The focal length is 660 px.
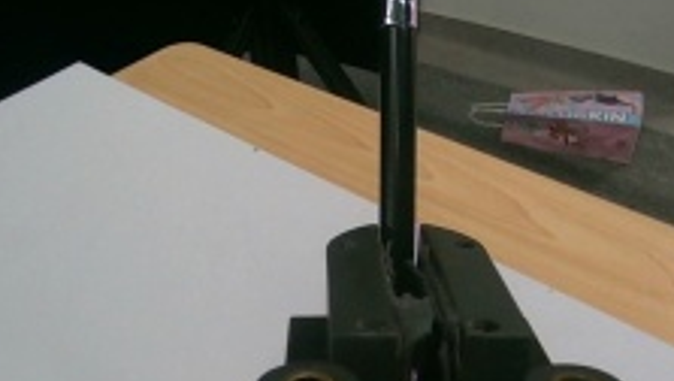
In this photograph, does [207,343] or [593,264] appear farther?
[593,264]

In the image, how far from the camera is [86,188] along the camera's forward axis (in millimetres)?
392

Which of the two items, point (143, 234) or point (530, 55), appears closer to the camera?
point (143, 234)

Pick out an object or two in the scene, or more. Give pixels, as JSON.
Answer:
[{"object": "rod", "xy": [397, 119]}]

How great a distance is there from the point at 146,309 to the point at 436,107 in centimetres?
134.3

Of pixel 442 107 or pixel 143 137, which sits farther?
pixel 442 107

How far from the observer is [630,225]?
369 mm

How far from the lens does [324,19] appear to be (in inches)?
59.56

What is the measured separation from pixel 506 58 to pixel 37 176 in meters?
1.507

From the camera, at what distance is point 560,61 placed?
1700 mm

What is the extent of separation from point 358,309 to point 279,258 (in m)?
0.258

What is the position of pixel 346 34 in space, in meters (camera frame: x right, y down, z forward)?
(0.022, -0.361, 1.579)

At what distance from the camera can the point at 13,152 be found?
16.78 inches

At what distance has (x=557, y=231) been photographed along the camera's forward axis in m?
0.369

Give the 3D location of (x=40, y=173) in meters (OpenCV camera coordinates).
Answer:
(-0.183, -0.010, 0.407)

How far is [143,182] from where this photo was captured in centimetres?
39.4

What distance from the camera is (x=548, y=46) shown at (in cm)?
171.3

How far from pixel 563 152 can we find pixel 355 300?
1.458m
